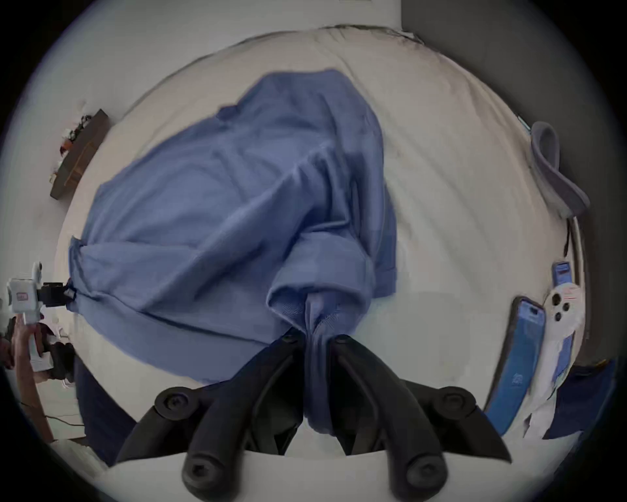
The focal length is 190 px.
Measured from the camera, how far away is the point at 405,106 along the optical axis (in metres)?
0.19

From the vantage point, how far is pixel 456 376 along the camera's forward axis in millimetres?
114

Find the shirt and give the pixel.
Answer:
[237,204]

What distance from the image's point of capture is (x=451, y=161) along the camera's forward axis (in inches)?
6.37

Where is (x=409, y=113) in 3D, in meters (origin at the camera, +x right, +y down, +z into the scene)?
(0.130, -0.188, 0.185)

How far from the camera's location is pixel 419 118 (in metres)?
0.18

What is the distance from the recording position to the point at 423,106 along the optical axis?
18.6 centimetres

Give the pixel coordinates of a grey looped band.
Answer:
[550, 164]

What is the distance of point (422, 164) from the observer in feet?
0.55

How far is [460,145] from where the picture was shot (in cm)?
16.6

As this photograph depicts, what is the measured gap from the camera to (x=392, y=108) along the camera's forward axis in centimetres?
19.0

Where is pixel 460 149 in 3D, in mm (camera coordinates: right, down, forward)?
(188, -130, 164)
